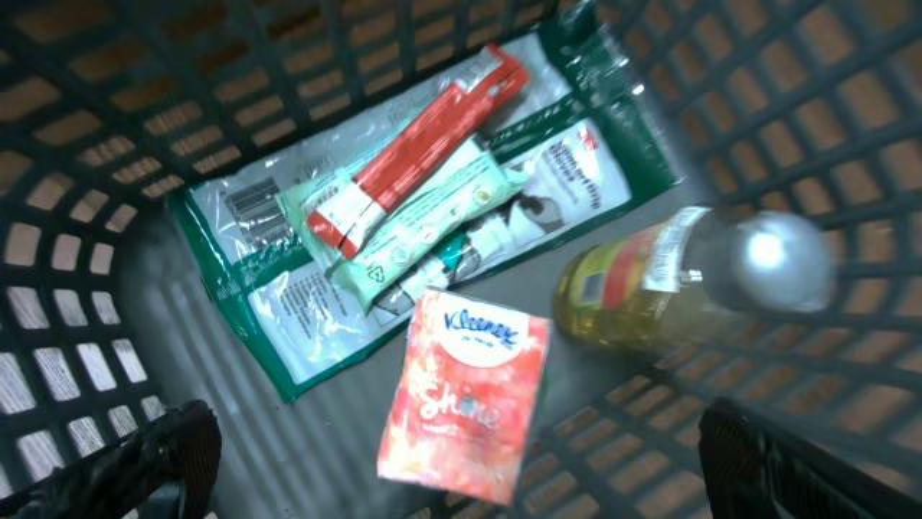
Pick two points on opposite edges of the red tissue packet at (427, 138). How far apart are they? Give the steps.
True size ≈ 15.2 cm
Opposite edges: (326, 241), (509, 56)
Size in the image = √((509 − 326)² + (241 − 56)²) = 260 px
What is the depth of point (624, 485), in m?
0.19
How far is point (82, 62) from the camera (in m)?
0.17
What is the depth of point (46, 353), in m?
0.19
